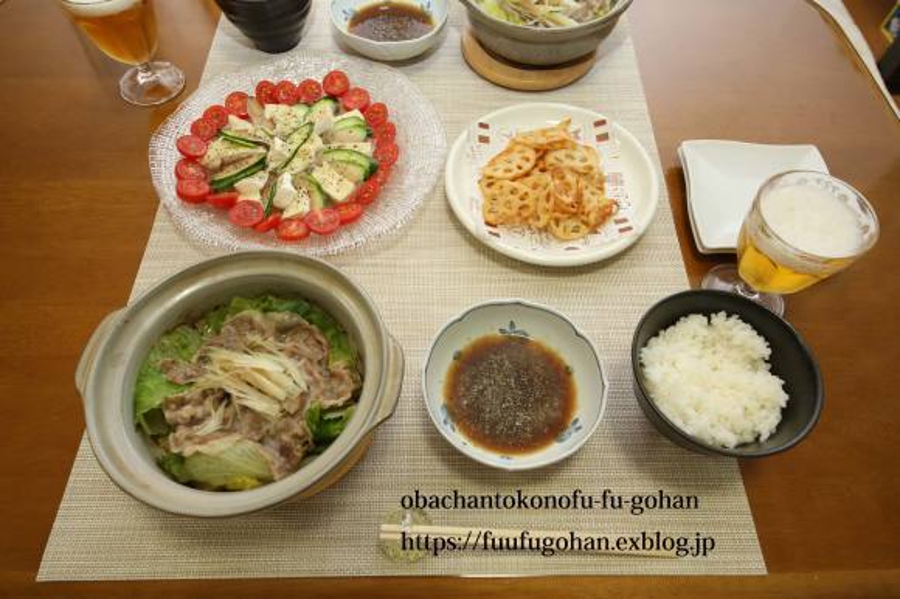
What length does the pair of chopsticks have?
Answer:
It's 20.8 cm long.
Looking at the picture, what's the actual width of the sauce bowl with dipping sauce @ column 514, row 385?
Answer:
Around 14.4 cm across.
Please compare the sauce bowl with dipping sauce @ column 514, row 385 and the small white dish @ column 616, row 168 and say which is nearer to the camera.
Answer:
The sauce bowl with dipping sauce.
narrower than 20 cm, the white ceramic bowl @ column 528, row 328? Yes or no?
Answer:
Yes.
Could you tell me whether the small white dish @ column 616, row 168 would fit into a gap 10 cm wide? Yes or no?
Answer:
No.
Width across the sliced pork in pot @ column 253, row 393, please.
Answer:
Best guess: 15.6 cm.
